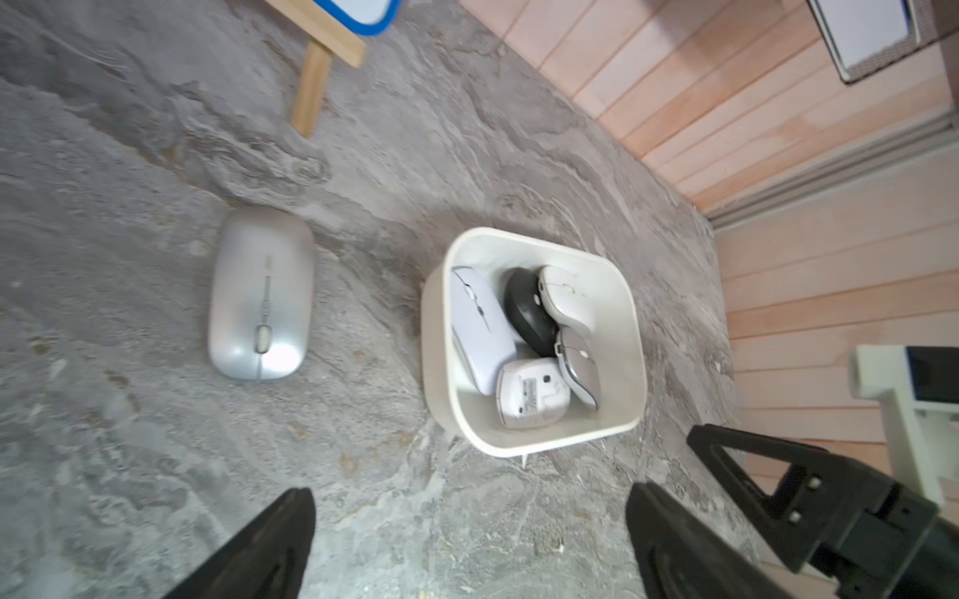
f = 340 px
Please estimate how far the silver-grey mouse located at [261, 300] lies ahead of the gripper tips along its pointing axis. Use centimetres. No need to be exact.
Roughly 13 cm.

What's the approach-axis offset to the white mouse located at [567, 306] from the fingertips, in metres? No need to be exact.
Roughly 0.23 m.

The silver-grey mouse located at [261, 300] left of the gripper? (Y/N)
Y.

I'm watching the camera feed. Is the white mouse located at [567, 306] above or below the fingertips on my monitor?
Above.

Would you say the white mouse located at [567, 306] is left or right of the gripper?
Right.

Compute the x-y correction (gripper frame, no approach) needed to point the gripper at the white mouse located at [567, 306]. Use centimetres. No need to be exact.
Right 9 cm / down 6 cm.

